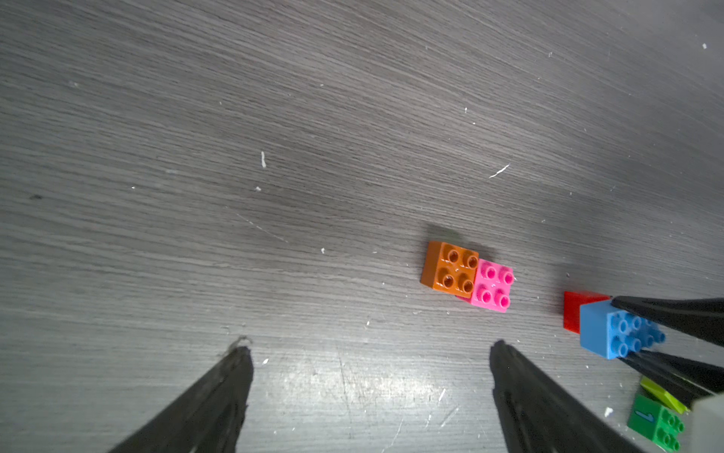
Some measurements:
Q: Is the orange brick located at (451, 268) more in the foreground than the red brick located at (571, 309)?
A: Yep
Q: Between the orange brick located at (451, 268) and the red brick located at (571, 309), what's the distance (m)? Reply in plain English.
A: As the crow flies, the orange brick located at (451, 268) to the red brick located at (571, 309) is 0.133 meters.
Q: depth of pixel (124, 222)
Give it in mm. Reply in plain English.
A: From where the picture was taken, pixel (124, 222) is about 141 millimeters away.
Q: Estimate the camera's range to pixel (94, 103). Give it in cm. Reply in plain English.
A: In this image, the depth of pixel (94, 103) is roughly 13.9 centimeters.
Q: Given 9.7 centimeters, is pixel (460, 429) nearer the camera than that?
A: Nope
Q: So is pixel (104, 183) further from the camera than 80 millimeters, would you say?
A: Yep
